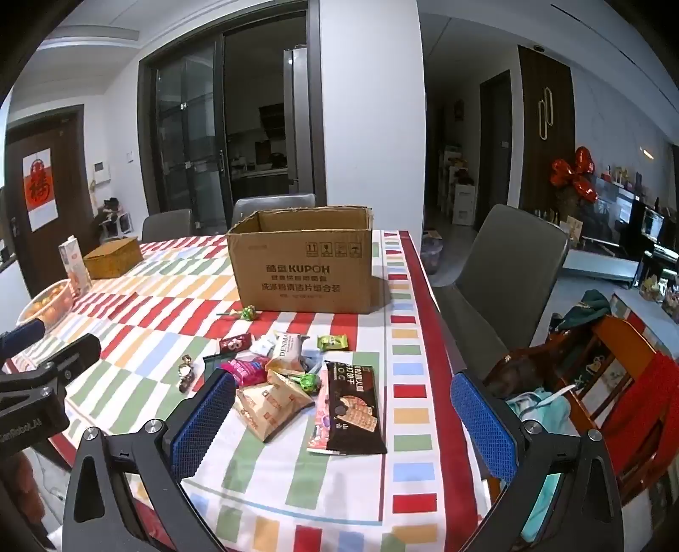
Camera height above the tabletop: 0.253 m
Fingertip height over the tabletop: 0.156 m
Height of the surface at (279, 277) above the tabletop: 0.071 m
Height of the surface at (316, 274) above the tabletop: 0.077 m
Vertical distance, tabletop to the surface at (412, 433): 0.000 m
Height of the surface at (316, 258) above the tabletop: 0.104 m
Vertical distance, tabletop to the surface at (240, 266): 0.091 m
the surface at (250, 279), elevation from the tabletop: 0.066 m
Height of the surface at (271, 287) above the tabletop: 0.051 m
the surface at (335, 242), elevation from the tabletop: 0.129 m
